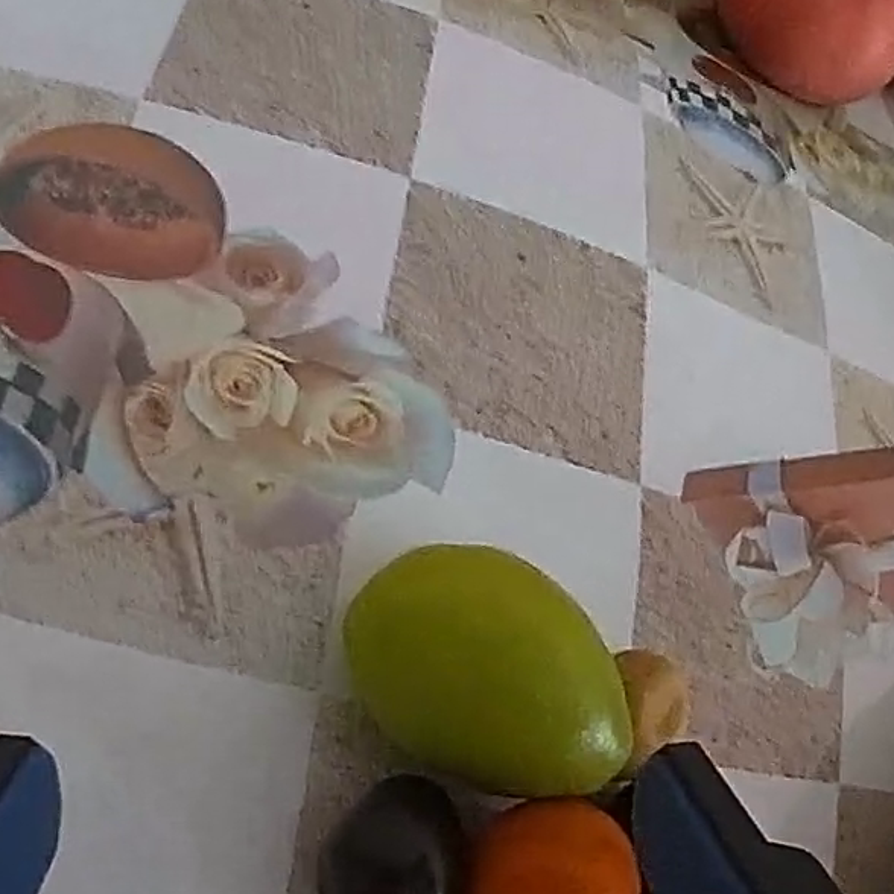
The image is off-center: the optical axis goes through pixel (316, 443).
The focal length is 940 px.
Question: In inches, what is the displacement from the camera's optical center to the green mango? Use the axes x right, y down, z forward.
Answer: (0.9, 1.2, 5.8)

